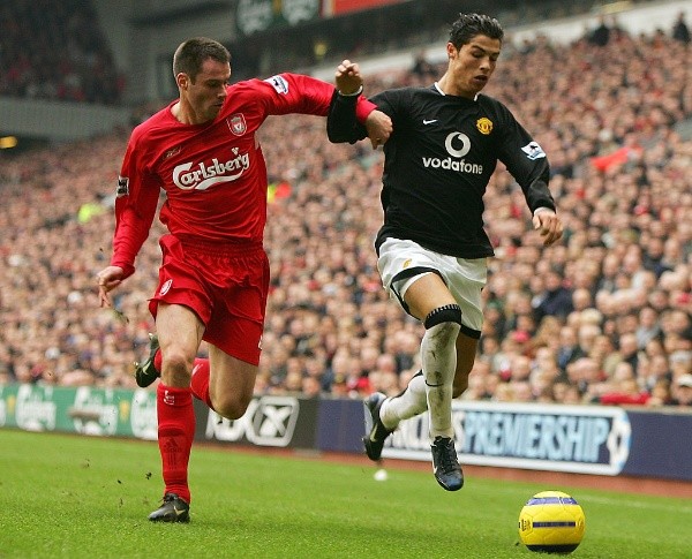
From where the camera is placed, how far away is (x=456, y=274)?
15320mm

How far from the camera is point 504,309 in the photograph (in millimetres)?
32969

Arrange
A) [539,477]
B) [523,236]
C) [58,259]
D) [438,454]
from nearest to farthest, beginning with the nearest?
[438,454]
[539,477]
[523,236]
[58,259]

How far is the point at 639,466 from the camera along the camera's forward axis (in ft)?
88.7

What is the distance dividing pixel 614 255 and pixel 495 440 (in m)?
2.68

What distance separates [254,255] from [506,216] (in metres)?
21.0

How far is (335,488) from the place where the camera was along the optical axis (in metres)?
24.2

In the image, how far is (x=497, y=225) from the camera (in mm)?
36281

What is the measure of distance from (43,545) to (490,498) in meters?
12.6

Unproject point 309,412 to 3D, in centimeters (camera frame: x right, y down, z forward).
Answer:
(-50, 182, 3553)

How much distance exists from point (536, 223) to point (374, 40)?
5587 centimetres

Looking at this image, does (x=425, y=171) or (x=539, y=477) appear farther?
(x=539, y=477)

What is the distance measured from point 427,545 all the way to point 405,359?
67.4 feet

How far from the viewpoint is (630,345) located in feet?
92.6

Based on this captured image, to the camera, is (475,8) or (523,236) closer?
(523,236)

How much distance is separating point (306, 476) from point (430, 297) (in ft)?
42.6

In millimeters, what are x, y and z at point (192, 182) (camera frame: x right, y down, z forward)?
(-890, -560, 14977)

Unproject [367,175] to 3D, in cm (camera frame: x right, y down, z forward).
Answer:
(40, -193, 4806)

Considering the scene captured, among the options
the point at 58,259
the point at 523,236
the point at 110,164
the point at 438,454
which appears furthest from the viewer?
the point at 110,164

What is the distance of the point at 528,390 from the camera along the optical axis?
30.1m

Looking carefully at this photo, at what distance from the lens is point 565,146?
38906 millimetres

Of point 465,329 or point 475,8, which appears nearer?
point 465,329

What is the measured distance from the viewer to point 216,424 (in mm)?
38594
